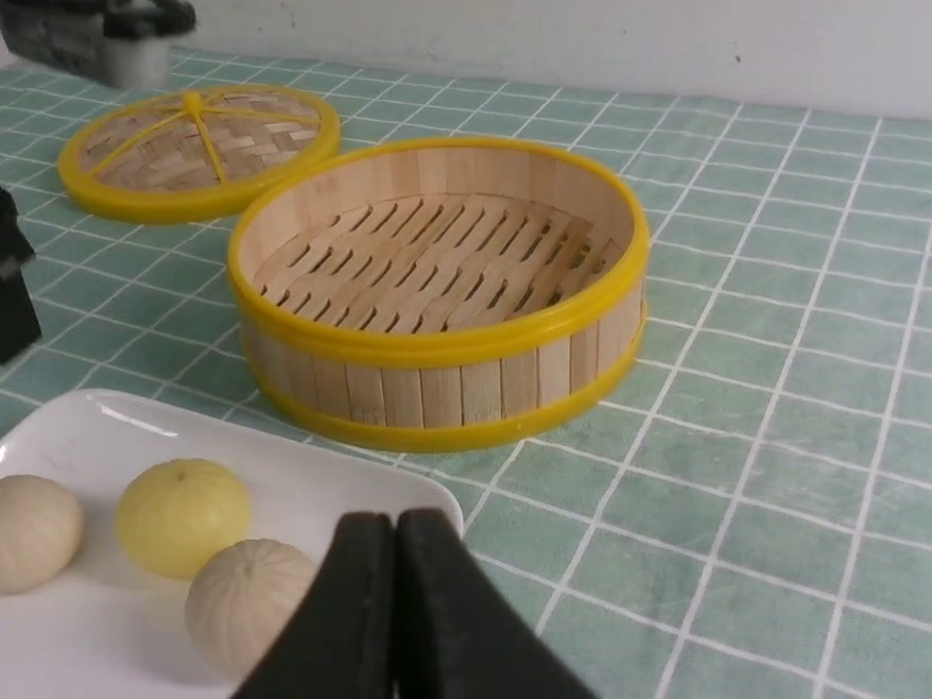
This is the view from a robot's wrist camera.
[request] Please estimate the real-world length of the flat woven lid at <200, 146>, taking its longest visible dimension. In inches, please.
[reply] 7.8 inches
